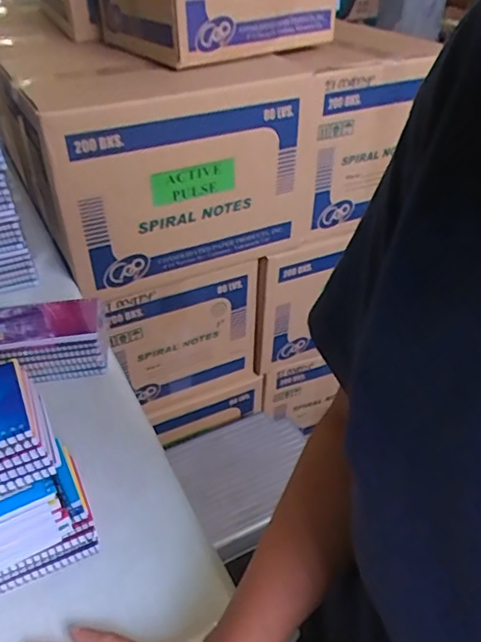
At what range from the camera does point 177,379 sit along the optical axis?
1.039m

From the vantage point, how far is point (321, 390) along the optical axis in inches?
50.08

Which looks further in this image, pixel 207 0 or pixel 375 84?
pixel 375 84

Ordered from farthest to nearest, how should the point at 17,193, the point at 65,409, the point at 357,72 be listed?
the point at 17,193
the point at 357,72
the point at 65,409

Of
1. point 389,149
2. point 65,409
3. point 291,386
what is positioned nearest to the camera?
point 65,409

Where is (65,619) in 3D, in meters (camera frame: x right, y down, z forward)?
(-0.144, 0.247, 0.418)

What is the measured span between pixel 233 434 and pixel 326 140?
0.600 metres

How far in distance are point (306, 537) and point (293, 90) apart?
2.165ft

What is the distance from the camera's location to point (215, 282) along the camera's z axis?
3.085ft

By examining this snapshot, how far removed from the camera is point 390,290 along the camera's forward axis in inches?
9.35

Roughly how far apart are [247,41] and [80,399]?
58.6 cm

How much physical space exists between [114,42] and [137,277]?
0.426 meters

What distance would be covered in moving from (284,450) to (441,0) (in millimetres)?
2262

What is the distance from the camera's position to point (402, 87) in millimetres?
901

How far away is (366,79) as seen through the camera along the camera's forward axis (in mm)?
851

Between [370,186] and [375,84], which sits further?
[370,186]

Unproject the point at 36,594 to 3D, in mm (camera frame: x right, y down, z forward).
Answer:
(-172, 232, 430)

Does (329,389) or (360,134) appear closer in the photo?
(360,134)

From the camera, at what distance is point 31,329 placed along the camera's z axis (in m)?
0.671

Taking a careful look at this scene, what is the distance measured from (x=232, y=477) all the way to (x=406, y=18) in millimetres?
2235

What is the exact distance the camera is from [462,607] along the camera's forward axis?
0.206 meters

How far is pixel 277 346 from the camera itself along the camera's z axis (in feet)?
3.630

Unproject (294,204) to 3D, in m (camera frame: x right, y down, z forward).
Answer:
(0.093, -0.200, 0.914)
